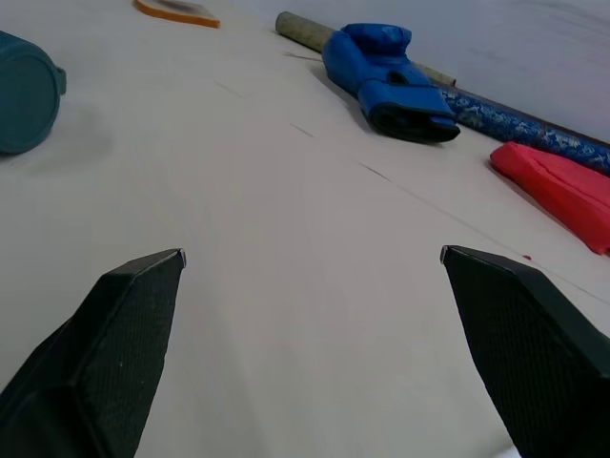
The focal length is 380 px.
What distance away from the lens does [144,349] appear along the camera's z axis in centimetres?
7.5

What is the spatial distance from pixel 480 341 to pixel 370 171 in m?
0.334

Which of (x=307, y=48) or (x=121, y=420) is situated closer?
(x=121, y=420)

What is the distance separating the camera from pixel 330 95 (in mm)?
570

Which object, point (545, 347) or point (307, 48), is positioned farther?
point (307, 48)

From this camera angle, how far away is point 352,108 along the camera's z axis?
0.555 metres

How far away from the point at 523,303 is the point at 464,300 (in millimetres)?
24

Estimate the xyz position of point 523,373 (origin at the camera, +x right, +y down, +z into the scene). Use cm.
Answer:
(4.1, 2.7, 6.8)

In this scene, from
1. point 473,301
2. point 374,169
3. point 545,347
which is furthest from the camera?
point 374,169

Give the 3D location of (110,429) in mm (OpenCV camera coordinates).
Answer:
(-31, 33, 61)

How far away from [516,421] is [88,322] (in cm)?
7.9

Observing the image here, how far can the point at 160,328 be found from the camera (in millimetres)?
85

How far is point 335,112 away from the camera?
0.524 m

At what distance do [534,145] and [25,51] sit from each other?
68.5 centimetres

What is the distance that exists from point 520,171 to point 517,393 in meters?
0.502

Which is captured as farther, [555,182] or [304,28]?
[304,28]

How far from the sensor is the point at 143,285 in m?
0.076

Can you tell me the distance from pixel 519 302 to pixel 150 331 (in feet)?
0.241

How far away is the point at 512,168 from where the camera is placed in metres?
0.503

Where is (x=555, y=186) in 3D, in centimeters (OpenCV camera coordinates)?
(31.5, -4.9, 45.7)

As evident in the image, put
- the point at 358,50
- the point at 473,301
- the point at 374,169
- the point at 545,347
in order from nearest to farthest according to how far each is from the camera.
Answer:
the point at 545,347 → the point at 473,301 → the point at 374,169 → the point at 358,50

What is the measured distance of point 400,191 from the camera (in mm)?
387

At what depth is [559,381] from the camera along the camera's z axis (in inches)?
2.38
